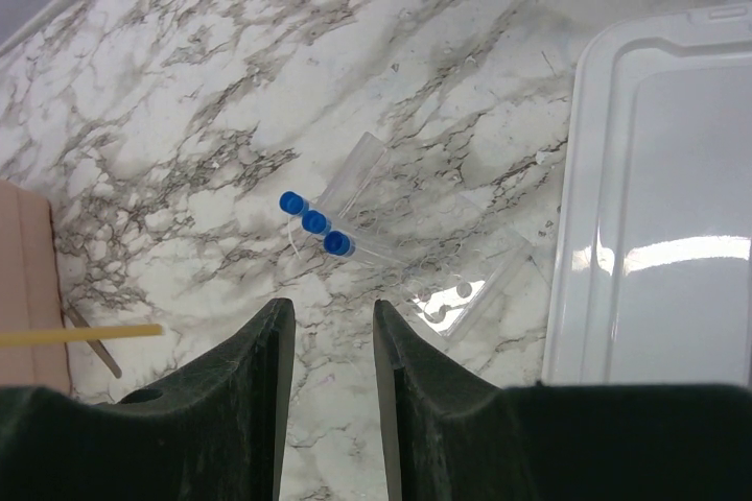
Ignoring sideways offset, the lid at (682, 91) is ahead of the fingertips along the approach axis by 156mm.
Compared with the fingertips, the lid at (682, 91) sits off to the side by 198mm right.
